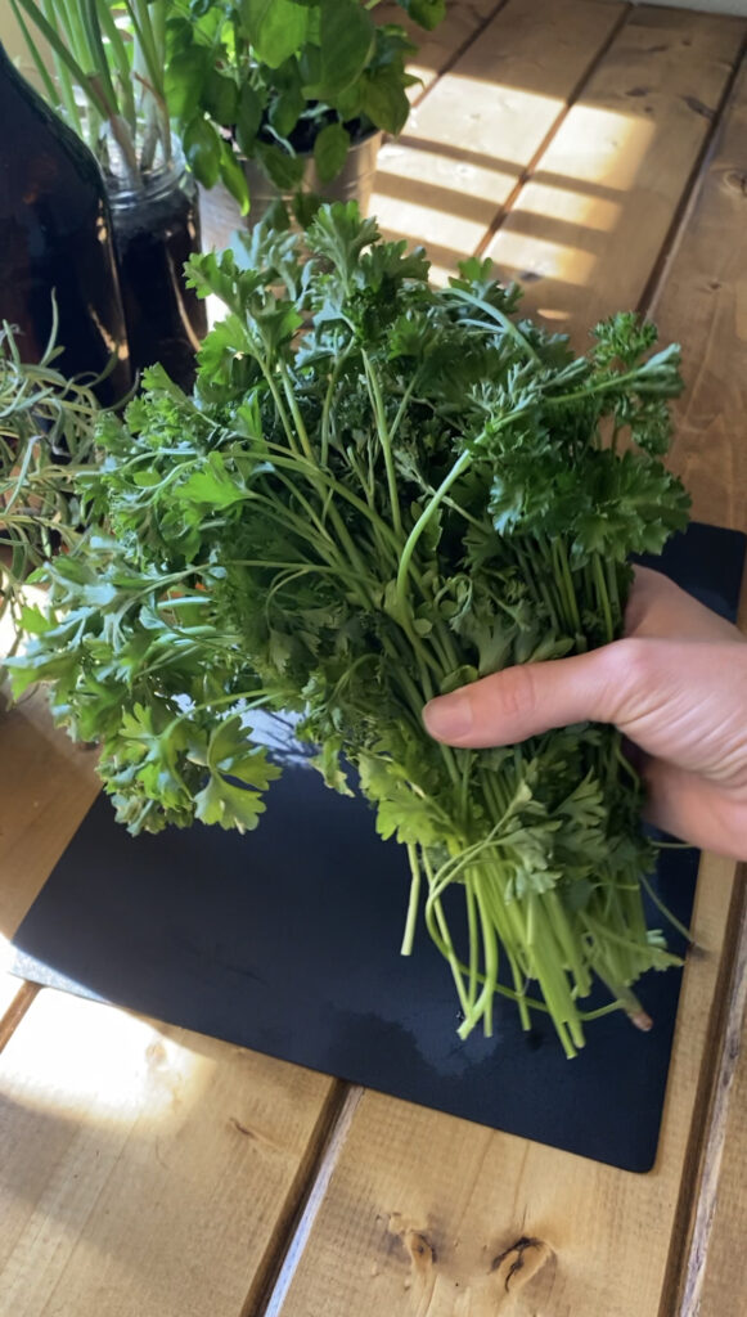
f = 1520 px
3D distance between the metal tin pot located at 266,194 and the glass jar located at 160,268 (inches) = 3
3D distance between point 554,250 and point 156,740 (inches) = 22
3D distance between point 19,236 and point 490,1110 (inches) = 17
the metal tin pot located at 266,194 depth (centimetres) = 83
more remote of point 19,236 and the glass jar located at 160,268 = glass jar located at 160,268
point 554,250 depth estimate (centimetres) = 98
